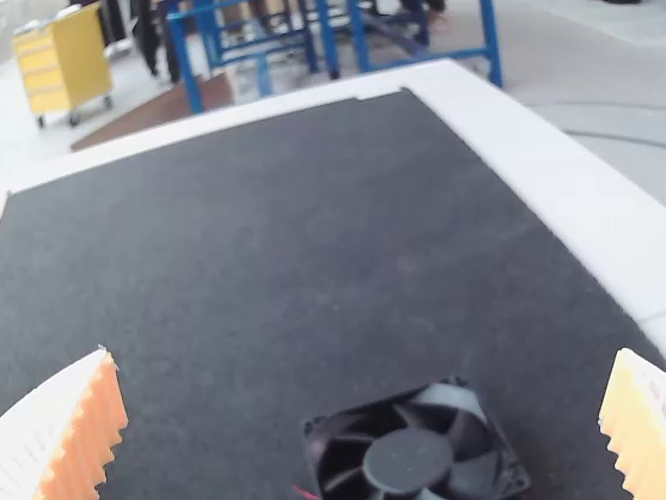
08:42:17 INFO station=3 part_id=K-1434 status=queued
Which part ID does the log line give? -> K-1434
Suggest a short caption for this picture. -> Gripper view over a dark work surface
What's the distance to the black square cooling fan seen at x=414, y=464 from the camera position? -> about 30 centimeters
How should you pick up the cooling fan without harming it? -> Grip it gently by its rigid outer frame, keeping clear of the blades and the wire.
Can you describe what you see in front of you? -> A black square cooling fan lies on a dark mat with white edges between two ridged orange fingertips, with blue metal frames and a yellow wheeled cabinet in the background.
